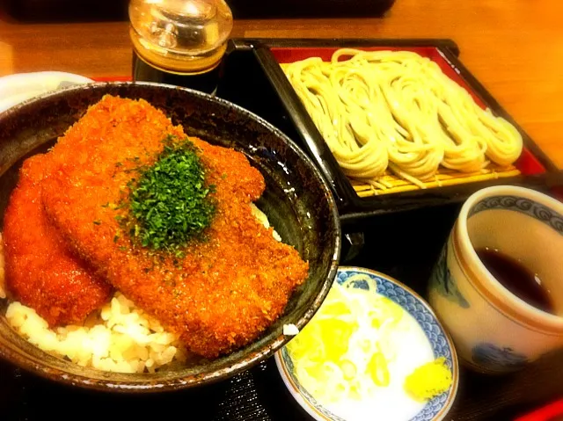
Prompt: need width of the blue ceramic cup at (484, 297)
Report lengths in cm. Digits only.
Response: 6.6

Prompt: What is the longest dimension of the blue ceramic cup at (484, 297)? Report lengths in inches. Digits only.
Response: 3.8

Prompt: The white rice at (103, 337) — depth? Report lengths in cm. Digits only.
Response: 36.1

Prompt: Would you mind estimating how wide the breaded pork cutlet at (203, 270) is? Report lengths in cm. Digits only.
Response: 7.9

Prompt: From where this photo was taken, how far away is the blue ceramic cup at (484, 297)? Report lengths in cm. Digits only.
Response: 40.7

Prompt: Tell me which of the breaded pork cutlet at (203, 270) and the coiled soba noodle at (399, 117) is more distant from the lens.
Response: coiled soba noodle

